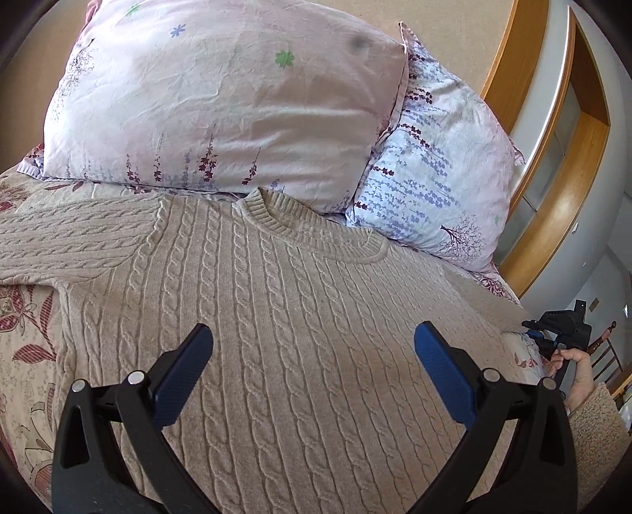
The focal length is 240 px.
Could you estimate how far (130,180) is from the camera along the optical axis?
232 millimetres

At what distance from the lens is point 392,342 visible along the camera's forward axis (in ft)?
0.68

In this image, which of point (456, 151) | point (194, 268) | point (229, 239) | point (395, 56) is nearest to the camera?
point (194, 268)

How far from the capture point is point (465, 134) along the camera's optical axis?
34.8cm

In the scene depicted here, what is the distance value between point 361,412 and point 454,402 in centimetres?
9.7

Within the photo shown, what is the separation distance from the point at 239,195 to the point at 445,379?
30.5 centimetres

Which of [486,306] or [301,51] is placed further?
[486,306]

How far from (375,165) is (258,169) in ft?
0.61

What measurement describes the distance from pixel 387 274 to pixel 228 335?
216mm

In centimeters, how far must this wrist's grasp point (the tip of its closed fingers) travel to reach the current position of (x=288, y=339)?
5.0

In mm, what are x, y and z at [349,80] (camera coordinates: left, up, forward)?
(-45, 232, 252)

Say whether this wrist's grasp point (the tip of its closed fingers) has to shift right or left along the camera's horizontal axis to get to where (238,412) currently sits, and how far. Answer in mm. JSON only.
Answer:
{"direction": "left", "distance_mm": 44}

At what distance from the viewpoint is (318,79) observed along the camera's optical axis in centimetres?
23.5

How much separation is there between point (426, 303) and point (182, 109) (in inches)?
14.40

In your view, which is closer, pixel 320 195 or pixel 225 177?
pixel 225 177

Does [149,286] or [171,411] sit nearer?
[171,411]

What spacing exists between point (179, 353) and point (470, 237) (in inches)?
18.82

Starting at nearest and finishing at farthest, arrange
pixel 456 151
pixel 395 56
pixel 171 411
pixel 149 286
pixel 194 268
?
pixel 171 411
pixel 149 286
pixel 194 268
pixel 395 56
pixel 456 151

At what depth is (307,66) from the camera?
219 millimetres

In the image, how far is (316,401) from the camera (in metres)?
0.14

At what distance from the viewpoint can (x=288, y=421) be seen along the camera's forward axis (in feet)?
0.40

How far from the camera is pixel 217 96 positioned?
0.20 meters

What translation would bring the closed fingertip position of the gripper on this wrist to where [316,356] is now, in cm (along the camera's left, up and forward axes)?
(-0.1, -3.6, 3.6)

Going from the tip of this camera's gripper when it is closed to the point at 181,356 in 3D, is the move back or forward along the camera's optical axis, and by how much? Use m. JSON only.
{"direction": "back", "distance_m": 0.054}

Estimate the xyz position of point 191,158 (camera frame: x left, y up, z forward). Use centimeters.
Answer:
(14.0, 11.4, 23.4)

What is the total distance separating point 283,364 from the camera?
0.15 meters

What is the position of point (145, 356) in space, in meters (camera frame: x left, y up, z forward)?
(0.104, -0.060, 0.113)
